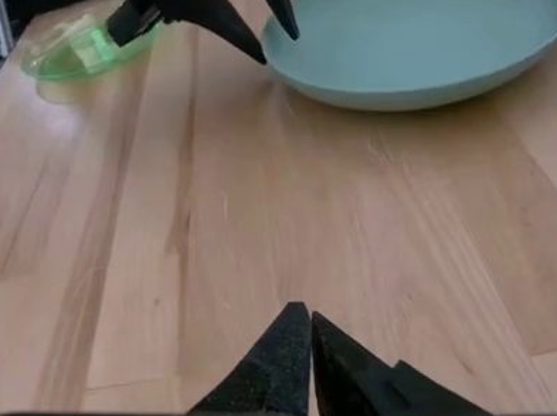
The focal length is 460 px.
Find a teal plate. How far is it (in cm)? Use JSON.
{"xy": [407, 45], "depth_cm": 32.2}
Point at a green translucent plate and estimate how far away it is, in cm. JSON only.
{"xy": [77, 53], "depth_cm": 47.0}
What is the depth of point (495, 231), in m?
0.210
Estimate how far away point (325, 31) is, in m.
0.350
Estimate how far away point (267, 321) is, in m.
0.209
